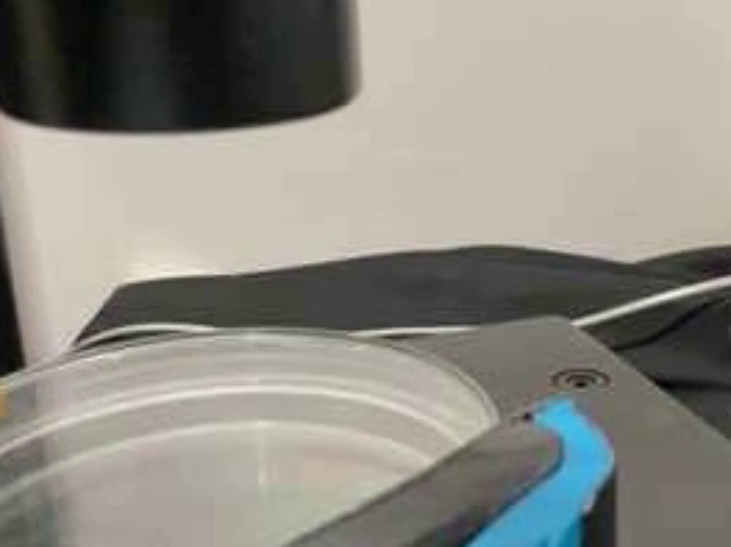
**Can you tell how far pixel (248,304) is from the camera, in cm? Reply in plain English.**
Depth: 70.9 centimeters.

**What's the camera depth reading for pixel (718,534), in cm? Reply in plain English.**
Estimated at 20.8 centimeters.

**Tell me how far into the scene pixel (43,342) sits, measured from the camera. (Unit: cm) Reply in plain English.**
93.8 centimeters from the camera.

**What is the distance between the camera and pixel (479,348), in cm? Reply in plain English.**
29.0 centimeters, roughly.

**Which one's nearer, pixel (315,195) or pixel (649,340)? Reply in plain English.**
Going with pixel (649,340).

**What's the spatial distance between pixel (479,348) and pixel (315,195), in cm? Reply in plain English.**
Somewhere around 62.3 centimeters.

